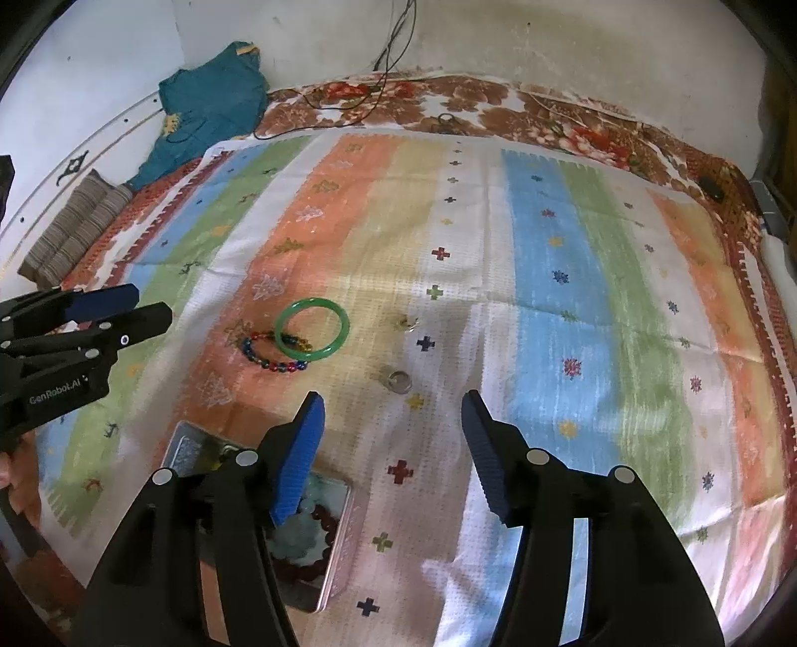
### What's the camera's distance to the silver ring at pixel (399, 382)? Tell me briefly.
Estimated at 258 mm.

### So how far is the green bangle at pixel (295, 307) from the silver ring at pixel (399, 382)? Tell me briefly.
Looks like 139 mm.

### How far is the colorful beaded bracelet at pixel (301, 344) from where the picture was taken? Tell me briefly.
Somewhere near 287 mm.

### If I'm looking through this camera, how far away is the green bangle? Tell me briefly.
311 mm.

